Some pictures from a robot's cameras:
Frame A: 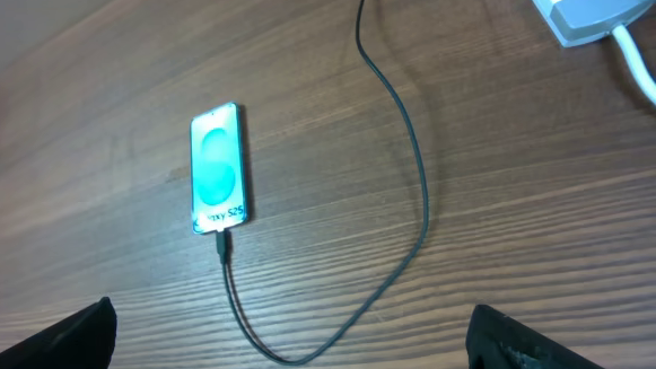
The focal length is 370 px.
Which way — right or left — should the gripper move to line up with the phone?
Left.

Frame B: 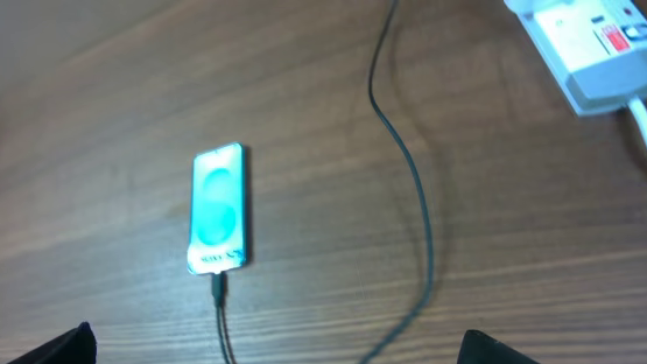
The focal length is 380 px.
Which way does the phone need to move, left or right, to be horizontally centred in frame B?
Right.

